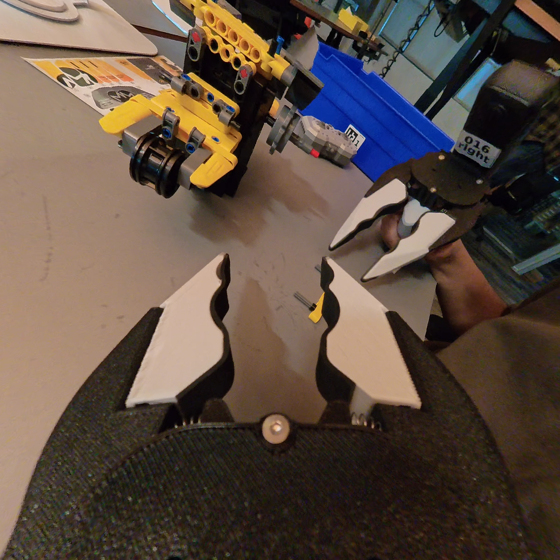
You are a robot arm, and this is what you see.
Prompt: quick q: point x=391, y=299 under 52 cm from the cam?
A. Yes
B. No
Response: A

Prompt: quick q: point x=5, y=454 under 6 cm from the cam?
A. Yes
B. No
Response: B

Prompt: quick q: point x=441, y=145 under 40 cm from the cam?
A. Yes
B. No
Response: B

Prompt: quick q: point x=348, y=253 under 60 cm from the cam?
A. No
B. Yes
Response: B

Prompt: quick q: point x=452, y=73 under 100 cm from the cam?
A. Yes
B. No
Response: B

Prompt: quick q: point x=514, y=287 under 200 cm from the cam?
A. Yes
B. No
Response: B

